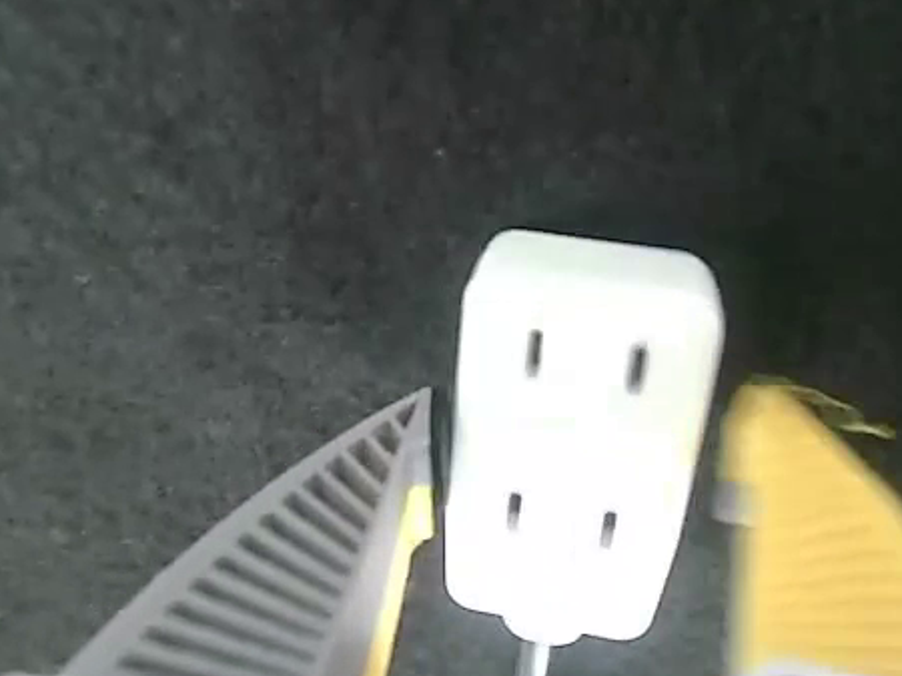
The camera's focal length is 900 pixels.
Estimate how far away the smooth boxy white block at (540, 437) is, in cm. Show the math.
True size: about 3.4 cm
Endpoints: (453, 426), (697, 458)
Size in the image = sqrt((697 - 453)^2 + (458 - 426)^2) = 246 px
Depth = focal length * true size / size in the image = 900 * 3.4 / 246 = 12.4 cm
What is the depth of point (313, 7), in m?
0.14
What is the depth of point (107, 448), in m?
0.17
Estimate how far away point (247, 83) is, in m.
0.15
